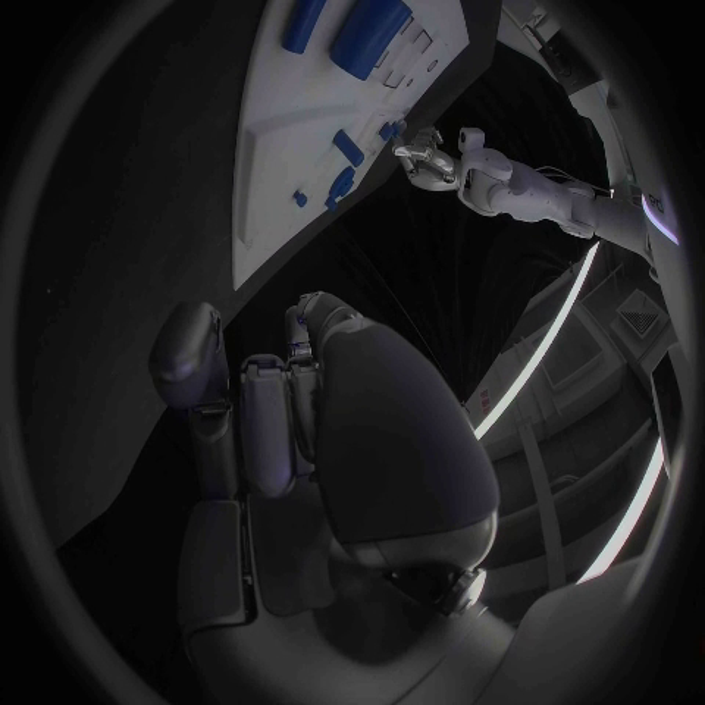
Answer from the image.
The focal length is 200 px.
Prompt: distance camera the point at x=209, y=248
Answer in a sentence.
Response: The camera is 6.2 in from the point at x=209, y=248.

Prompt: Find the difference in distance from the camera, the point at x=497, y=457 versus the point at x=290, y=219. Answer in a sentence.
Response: That's about 93.9 in.

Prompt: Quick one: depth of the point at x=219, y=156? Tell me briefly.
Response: Close to 3.7 in.

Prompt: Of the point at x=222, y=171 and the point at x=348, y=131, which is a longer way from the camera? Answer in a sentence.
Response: It's the point at x=348, y=131.

